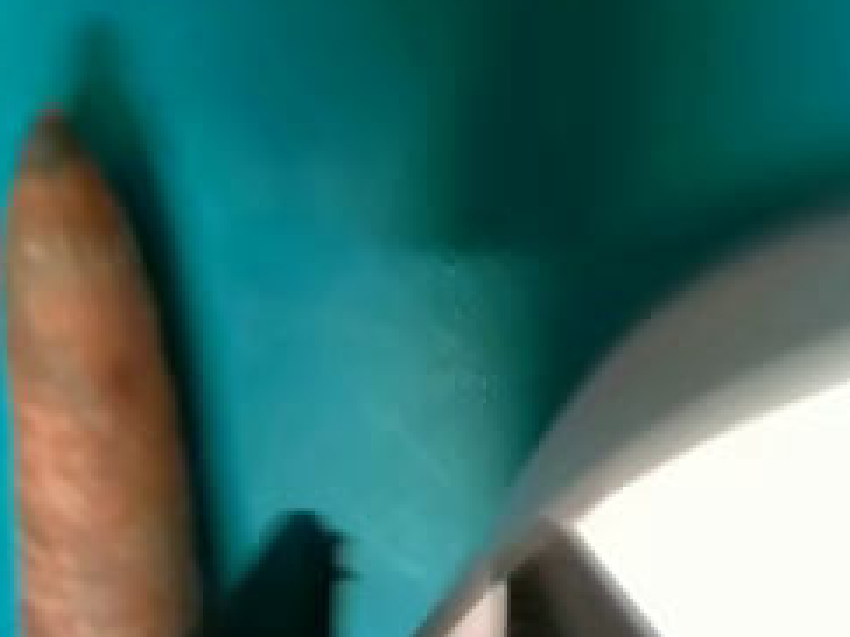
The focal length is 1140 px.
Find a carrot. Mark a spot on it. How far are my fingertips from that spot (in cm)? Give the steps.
Where the fingertips would meet: pixel (414, 577), depth ≈ 9.5 cm
Carrot: pixel (113, 579), depth ≈ 12.0 cm
Forward = object depth − fingertip depth = 12.0 − 9.5 = 2.5 cm
Right of the fingertips ≈ -3.2 cm
Down from the fingertips ≈ 1.0 cm
Straight-line distance = √(forward² + right² + down²) = √(2.5² + (-3.2)² + 1.0²) = 4.2 cm
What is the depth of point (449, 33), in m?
0.114
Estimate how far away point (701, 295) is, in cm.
11.8
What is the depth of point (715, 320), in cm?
11.8
